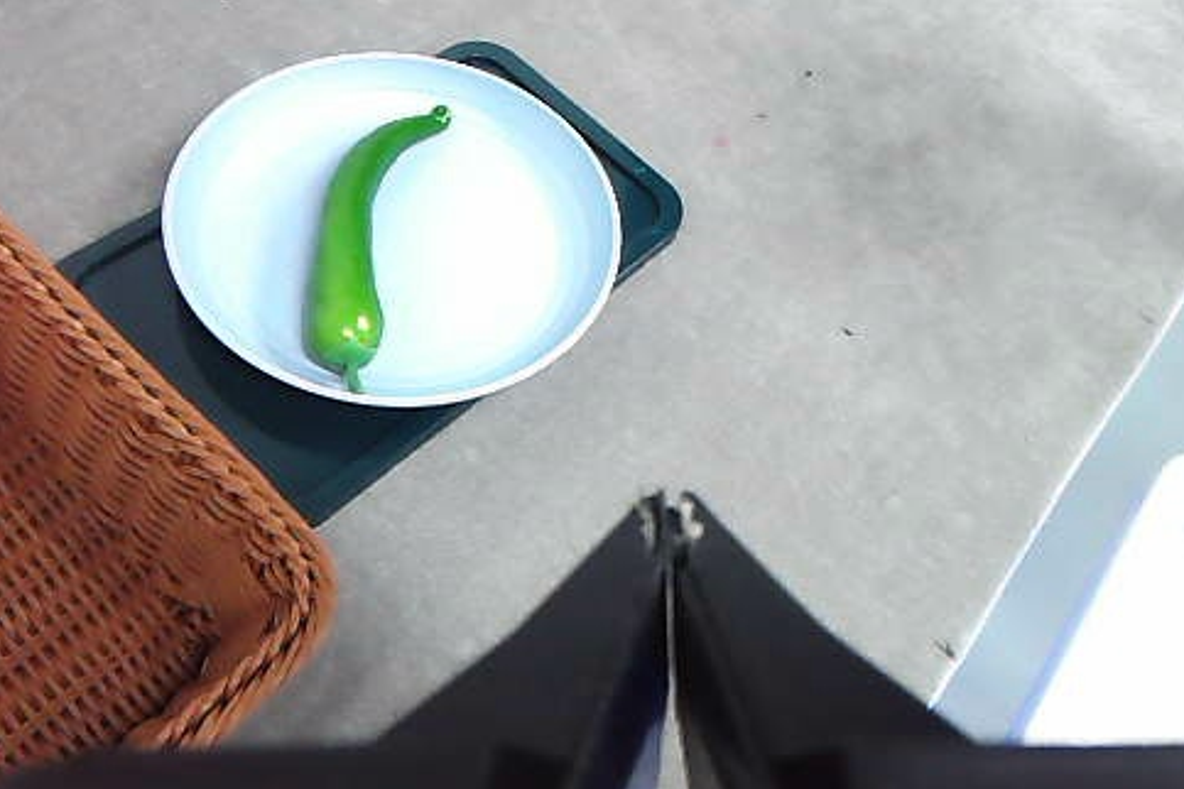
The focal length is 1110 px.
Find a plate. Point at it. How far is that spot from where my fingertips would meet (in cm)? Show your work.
Where the fingertips would meet: at (670, 530), depth ≈ 13.3 cm
Plate: at (496, 216), depth ≈ 55.9 cm
Ahead = object depth − fingertip depth = 55.9 − 13.3 = 42.6 cm
Right of the fingertips ≈ -8.8 cm
Down from the fingertips ≈ -7.2 cm
Total distance = √(ahead² + right² + down²) = √(42.6² + (-8.8)² + (-7.2)²) = 44.1 cm
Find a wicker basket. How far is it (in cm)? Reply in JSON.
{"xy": [104, 584], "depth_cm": 41.0}
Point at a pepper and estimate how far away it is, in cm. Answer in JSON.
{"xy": [344, 327], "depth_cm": 47.8}
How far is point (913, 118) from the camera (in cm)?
68.2
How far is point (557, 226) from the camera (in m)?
0.56
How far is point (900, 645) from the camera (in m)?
0.48
